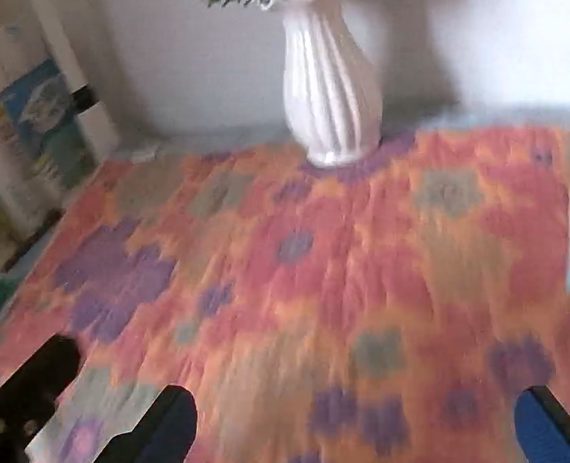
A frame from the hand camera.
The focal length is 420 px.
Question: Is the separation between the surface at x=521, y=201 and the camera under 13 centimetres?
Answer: no

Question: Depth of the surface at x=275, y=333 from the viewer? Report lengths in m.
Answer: 0.260 metres

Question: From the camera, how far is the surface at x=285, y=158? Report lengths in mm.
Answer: 436 millimetres

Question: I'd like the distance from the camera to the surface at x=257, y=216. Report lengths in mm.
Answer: 369 millimetres

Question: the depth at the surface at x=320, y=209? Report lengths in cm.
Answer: 34.6 centimetres

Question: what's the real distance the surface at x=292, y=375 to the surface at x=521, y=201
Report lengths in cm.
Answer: 21.2 centimetres

